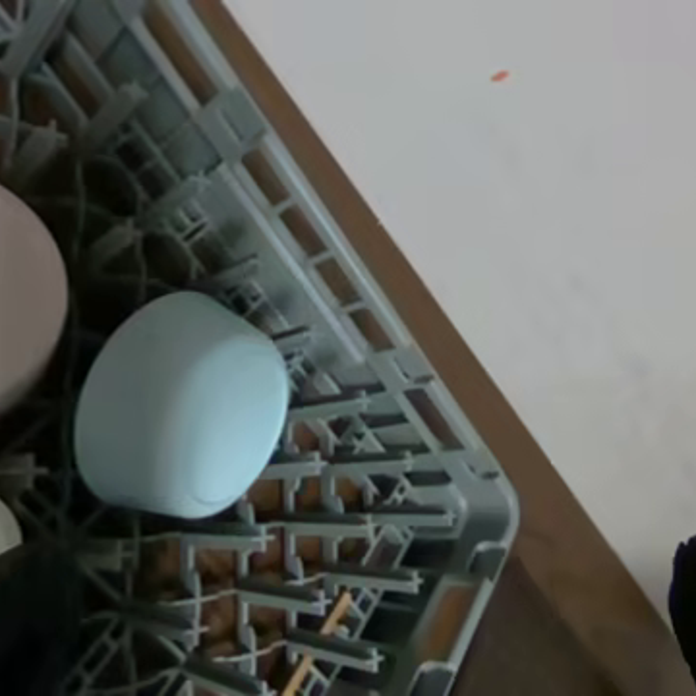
The remaining forward travel before the fingers are even with the dish rack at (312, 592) is 7.5 inches.
Seen from the wrist camera, the dish rack is offset from the fingertips by 1.3 inches to the left.
To bring the jaws onto the dish rack vertically in the wrist view, the gripper should travel 8.3 inches down.
